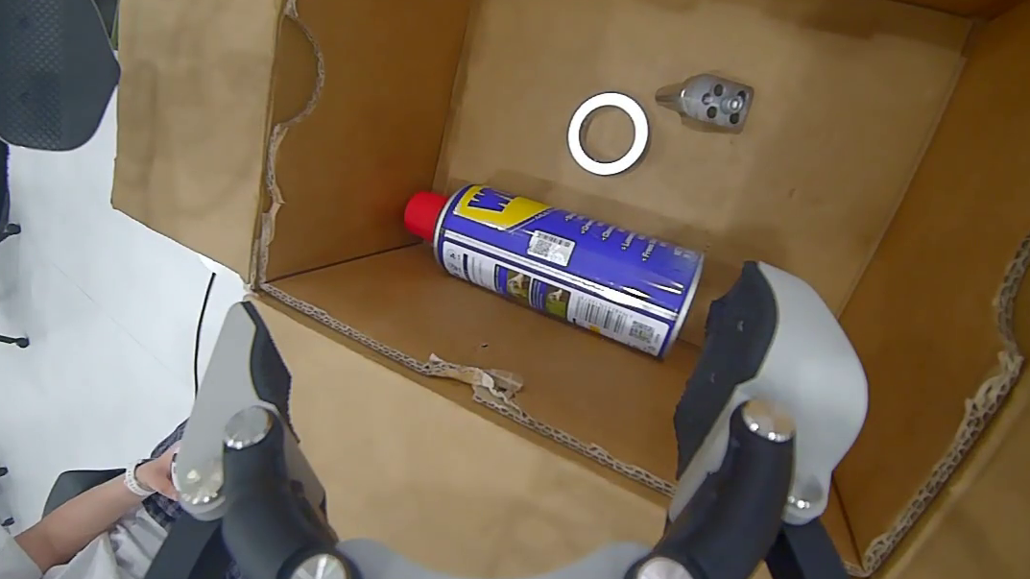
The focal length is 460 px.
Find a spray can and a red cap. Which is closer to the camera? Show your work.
Spray can: pixel (623, 284), depth ≈ 25.1 cm
Red cap: pixel (422, 210), depth ≈ 31.5 cm
Comparison: 25.1 < 31.5
Closer to the camera: spray can
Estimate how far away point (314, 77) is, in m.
0.24
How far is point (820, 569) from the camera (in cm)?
7.2
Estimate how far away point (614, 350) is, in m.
0.27
